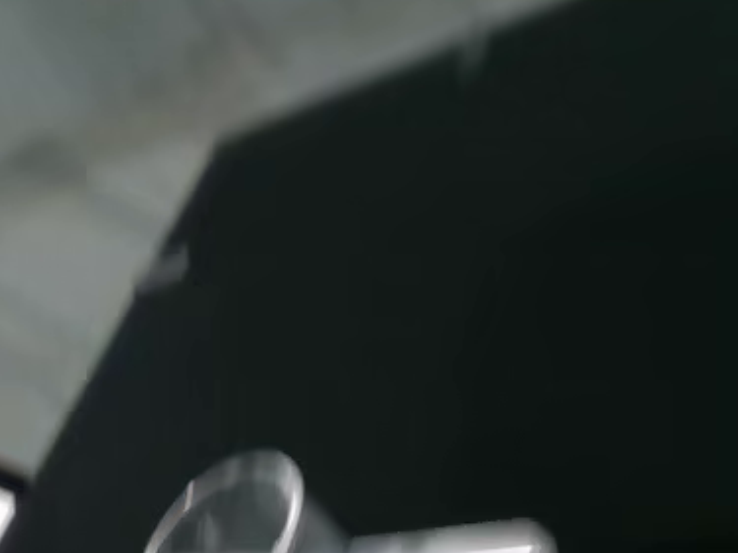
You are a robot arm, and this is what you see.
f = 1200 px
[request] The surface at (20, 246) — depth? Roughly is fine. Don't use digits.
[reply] one thousand three hundred seventy millimetres
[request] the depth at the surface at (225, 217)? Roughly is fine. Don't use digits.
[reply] eight hundred sixty-four millimetres
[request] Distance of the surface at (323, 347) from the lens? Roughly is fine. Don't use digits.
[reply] six hundred seventy-one millimetres
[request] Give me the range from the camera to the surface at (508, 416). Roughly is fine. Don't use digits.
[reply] five hundred forty-seven millimetres
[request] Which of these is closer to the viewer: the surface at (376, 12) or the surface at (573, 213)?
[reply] the surface at (573, 213)
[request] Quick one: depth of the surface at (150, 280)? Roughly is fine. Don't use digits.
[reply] eight hundred fifty-five millimetres
